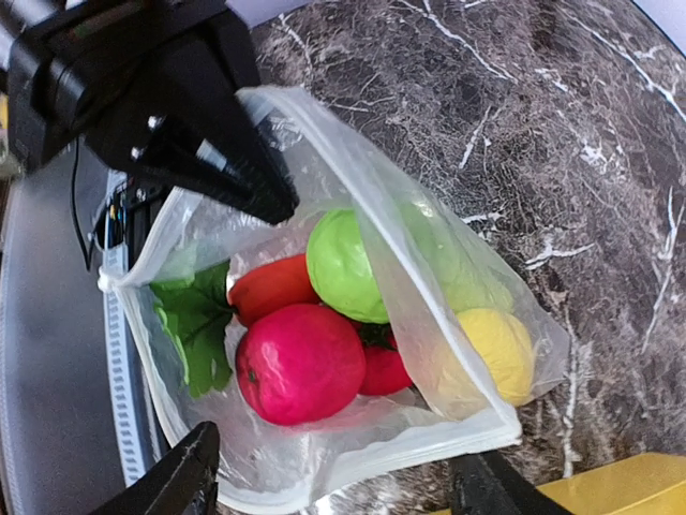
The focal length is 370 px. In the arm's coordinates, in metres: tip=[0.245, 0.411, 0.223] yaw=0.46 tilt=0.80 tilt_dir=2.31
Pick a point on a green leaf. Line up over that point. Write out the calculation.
Green leaf: at (194, 311)
Spot straight below the gripper: (406, 397)
Error right in the picture ≈ -0.093 m
Error up in the picture ≈ 0.052 m
Picture right, in the arm's axes = (cos(yaw), sin(yaw)) = (cos(0.46), sin(0.46)) = (0.896, 0.444)
Picture up, in the arm's axes = (-sin(yaw), cos(yaw)) = (-0.444, 0.896)
Move = error right × picture right + error up × picture up = -0.093 × (0.896, 0.444) + 0.052 × (-0.444, 0.896) = (-0.106, 0.005) m
Goal = tip + move = (0.245, 0.411) + (-0.106, 0.005) = (0.139, 0.416) m
Distance to move = √((-0.106)² + 0.005²) = 0.106 m
Lined up before the move (within 0.02 m)? 0.106 ≥ 0.02, so no
